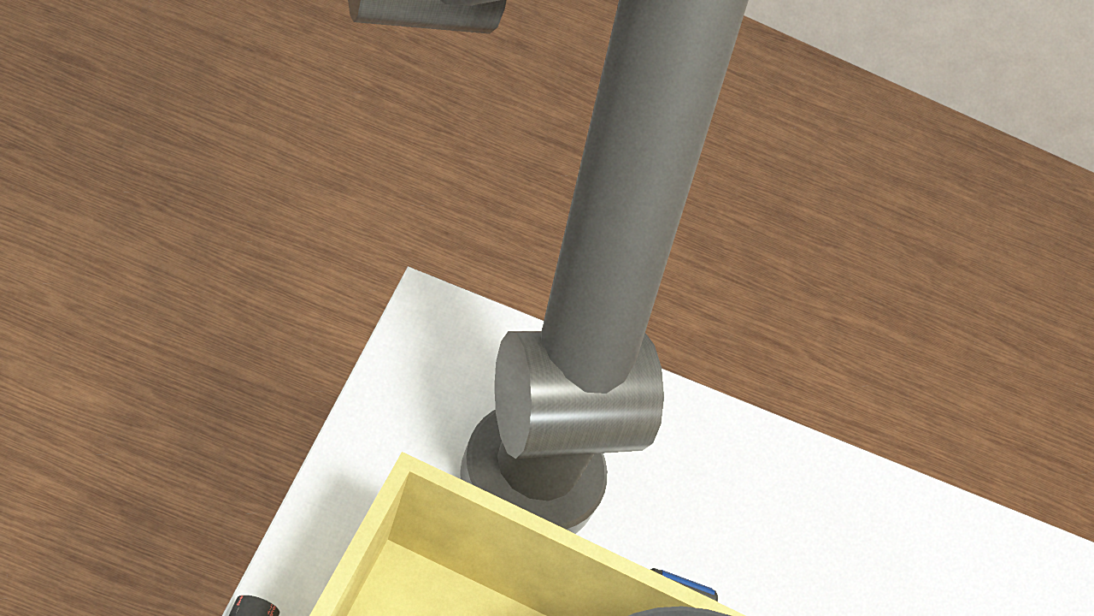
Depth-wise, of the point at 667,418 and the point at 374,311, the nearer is the point at 667,418.
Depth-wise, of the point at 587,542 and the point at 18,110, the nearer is the point at 587,542.
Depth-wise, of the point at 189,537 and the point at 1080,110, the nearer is the point at 189,537.
